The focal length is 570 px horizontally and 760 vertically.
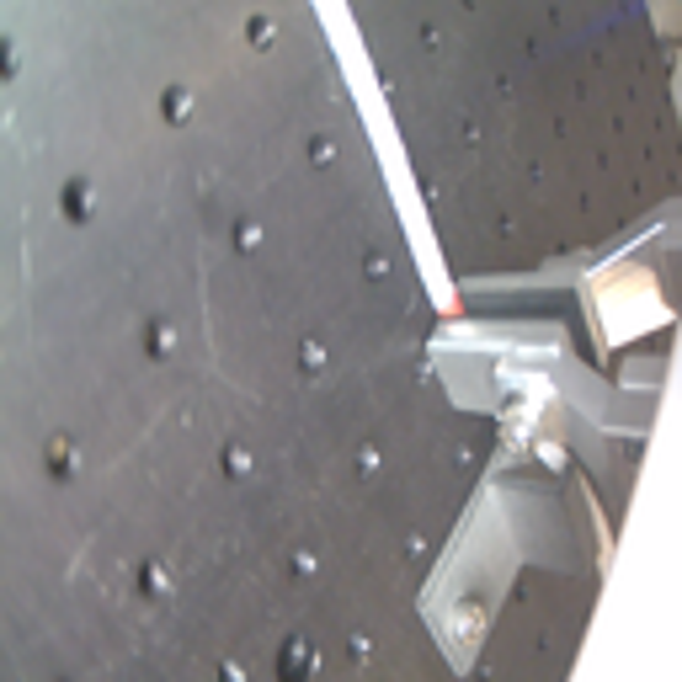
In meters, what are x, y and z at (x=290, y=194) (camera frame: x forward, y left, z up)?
(0.121, 0.010, 0.025)

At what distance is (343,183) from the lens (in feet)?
0.427

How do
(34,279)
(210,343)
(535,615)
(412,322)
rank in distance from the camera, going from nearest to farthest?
1. (34,279)
2. (210,343)
3. (412,322)
4. (535,615)

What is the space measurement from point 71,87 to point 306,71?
0.053 metres

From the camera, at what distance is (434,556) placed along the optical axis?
0.148m

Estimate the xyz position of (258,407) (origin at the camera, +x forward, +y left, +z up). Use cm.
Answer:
(11.6, 1.6, -1.0)

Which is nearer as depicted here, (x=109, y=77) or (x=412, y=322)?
(x=109, y=77)

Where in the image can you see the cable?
[386,162]

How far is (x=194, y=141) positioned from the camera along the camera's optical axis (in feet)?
0.354

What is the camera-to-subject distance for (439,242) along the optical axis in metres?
0.150

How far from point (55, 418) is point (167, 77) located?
0.175 feet

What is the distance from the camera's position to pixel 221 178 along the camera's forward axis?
0.111 meters

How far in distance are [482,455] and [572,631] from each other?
0.085m

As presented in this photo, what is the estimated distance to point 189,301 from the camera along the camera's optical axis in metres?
0.107

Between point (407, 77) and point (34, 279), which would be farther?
point (407, 77)

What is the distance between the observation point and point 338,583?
12.8 centimetres

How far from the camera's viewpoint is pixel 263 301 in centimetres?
11.7

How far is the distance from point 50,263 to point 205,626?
0.061m
